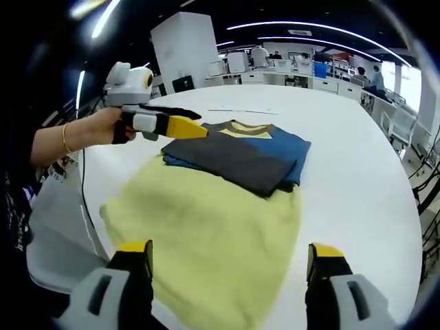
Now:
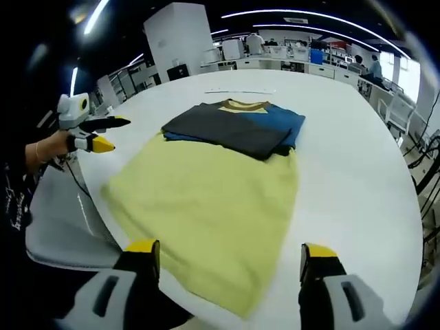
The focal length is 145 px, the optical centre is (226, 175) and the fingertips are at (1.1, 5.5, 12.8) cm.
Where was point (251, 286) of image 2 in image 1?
[246, 324]
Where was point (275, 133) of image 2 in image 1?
[279, 164]
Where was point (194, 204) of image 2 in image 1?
[192, 242]
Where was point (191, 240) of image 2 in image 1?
[189, 279]
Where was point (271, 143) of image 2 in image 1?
[275, 177]
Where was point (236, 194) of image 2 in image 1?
[235, 235]
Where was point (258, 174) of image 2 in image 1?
[259, 213]
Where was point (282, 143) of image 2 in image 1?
[286, 178]
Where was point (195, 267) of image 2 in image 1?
[192, 305]
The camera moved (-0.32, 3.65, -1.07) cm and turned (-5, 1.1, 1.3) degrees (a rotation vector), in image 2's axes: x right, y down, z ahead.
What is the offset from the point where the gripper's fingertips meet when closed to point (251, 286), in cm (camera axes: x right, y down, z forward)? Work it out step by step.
Match in image 1: (246, 324)
Lens distortion: too large to triangulate
Depth by eye ≈ 11.4 cm
Right of the camera ≈ 2.5 cm
Down from the camera ≈ 11.3 cm
From the fingertips = (right, down, depth) - fingertips = (2.5, 11.3, 11.4) - (1.1, 5.5, 12.8) = (1.4, 5.8, -1.4) cm
Between the fingers? no
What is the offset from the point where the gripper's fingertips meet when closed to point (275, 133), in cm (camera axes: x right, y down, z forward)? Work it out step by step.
Match in image 1: (279, 164)
Lens distortion: too large to triangulate
Depth by eye ≈ 24.7 cm
Right of the camera ≈ 8.9 cm
Down from the camera ≈ -7.8 cm
From the fingertips = (right, down, depth) - fingertips = (8.9, -7.8, 24.7) - (1.1, 5.5, 12.8) = (7.8, -13.3, 11.9) cm
Between the fingers? no
